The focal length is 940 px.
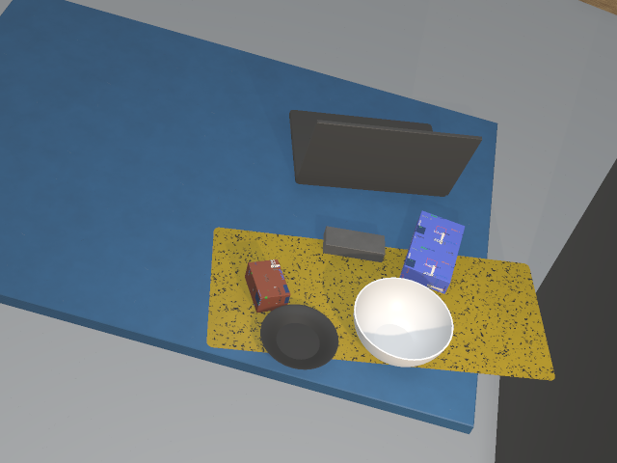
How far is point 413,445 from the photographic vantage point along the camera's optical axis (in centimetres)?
263.4

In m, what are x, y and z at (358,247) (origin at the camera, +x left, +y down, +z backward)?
(-0.100, 0.032, -1.895)

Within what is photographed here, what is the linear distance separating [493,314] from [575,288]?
0.57 m

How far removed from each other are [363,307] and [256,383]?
3.165ft

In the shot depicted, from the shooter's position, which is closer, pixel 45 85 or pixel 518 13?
pixel 45 85

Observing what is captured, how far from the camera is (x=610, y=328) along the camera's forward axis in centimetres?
204.2

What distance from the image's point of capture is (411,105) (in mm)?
2285

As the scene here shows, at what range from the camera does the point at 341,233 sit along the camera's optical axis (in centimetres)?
191.1

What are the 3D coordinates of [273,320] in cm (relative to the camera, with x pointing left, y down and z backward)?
(6.5, 16.6, -174.8)

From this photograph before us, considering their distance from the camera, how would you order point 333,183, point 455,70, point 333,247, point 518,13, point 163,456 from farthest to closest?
point 518,13 → point 455,70 → point 163,456 → point 333,183 → point 333,247

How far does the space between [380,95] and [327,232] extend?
1.731 feet

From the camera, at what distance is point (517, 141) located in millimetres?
3643

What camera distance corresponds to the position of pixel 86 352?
2.62 metres

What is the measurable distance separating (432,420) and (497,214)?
174.3 cm

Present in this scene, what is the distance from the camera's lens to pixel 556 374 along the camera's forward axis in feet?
7.61

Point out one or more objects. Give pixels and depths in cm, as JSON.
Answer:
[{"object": "plate", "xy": [299, 337], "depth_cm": 174.6}, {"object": "box", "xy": [267, 285], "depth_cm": 176.1}]

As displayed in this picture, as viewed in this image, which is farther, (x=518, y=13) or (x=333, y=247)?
(x=518, y=13)

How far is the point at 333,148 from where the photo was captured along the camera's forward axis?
6.275 feet
